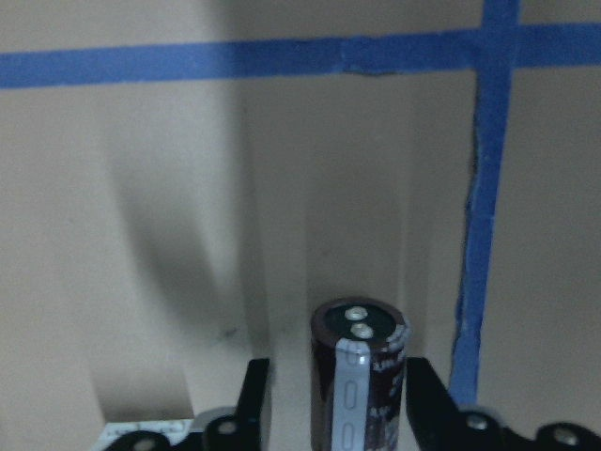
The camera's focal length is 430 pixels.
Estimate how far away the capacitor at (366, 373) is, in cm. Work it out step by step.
Actual size ~ 2.8 cm
Endpoints: (312, 373), (404, 373)
Apparent size = 404 - 312 = 92 px
Distance = focal length * actual size / apparent size = 430 * 2.8 / 92 = 13.1 cm
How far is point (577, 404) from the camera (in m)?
0.16
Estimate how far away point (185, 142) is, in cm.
13.2
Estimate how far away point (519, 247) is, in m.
0.14
